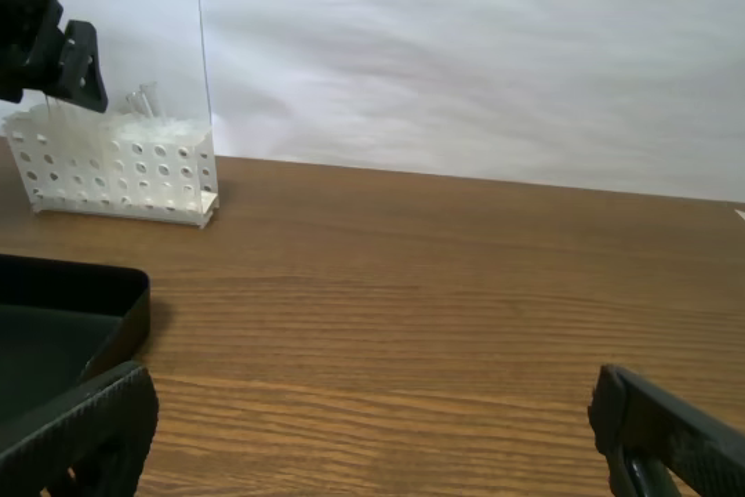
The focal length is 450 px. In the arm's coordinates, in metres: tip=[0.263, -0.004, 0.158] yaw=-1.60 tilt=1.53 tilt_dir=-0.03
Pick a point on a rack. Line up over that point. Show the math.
Rack: at (113, 166)
Spot straight below the gripper: below the picture
Offset right in the picture ≈ -0.248 m
Offset up in the picture ≈ 0.339 m
Picture right, in the arm's axes = (cos(yaw), sin(yaw)) = (cos(-1.60), sin(-1.60)) = (-0.029, -1.000)
Picture up, in the arm's axes = (-sin(yaw), cos(yaw)) = (1.000, -0.029)
Move = offset right × picture right + offset up × picture up = -0.248 × (-0.029, -1.000) + 0.339 × (1.000, -0.029) = (0.346, 0.238) m
New position = tip + move = (0.263, -0.004) + (0.346, 0.238) = (0.609, 0.234) m
Distance to move = √(0.346² + 0.238²) = 0.420 m
Lined up already (within 0.02 m)? 0.420 ≥ 0.02, so no
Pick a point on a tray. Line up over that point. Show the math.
Tray: at (15, 347)
Spot straight below the gripper: below the picture
Offset right in the picture ≈ -0.238 m
Offset up in the picture ≈ 0.159 m
Picture right, in the arm's axes = (cos(yaw), sin(yaw)) = (cos(-1.60), sin(-1.60)) = (-0.029, -1.000)
Picture up, in the arm's axes = (-sin(yaw), cos(yaw)) = (1.000, -0.029)
Move = offset right × picture right + offset up × picture up = -0.238 × (-0.029, -1.000) + 0.159 × (1.000, -0.029) = (0.166, 0.233) m
New position = tip + move = (0.263, -0.004) + (0.166, 0.233) = (0.429, 0.229) m
Distance to move = √(0.166² + 0.233²) = 0.286 m
Lined up already (within 0.02 m)? 0.286 ≥ 0.02, so no
